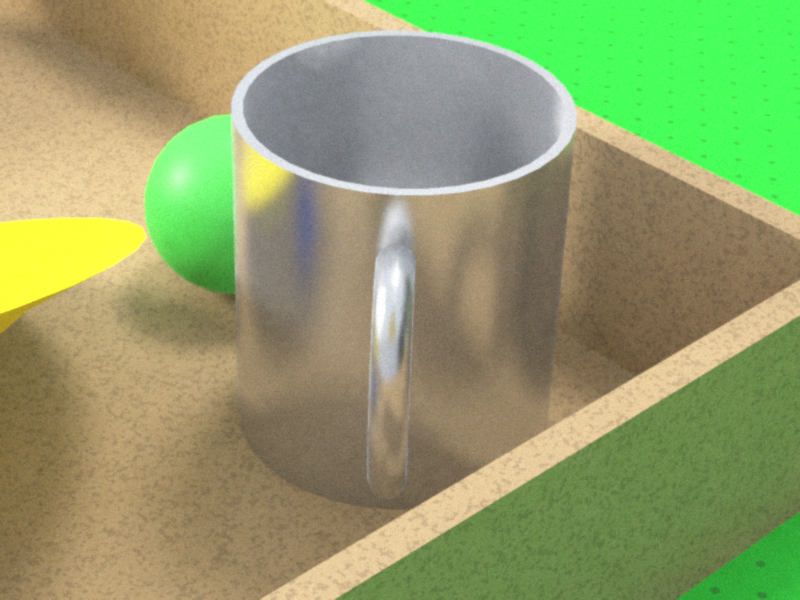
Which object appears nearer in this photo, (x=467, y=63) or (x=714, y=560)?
(x=714, y=560)

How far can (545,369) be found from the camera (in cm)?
51.4

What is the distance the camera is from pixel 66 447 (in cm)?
52.5

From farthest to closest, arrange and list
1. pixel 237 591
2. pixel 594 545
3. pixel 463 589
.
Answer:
pixel 237 591
pixel 594 545
pixel 463 589

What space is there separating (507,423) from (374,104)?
102 millimetres

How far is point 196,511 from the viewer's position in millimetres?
504

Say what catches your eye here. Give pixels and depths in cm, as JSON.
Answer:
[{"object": "mug", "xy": [393, 253], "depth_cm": 45.3}]

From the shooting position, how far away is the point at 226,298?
59.0 cm

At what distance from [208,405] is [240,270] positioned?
0.060m

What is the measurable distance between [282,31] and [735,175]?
0.173 metres

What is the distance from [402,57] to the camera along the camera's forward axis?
528 mm

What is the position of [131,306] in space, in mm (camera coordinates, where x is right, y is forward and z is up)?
(-85, 585, -2)

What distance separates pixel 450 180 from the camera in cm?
54.8

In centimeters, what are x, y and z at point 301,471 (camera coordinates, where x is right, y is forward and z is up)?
(-2.7, 51.0, -4.7)

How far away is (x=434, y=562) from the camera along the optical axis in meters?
0.394

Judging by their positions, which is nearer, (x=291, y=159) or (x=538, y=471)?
(x=538, y=471)

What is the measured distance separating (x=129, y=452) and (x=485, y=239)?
12.9 centimetres

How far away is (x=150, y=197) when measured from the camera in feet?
1.870
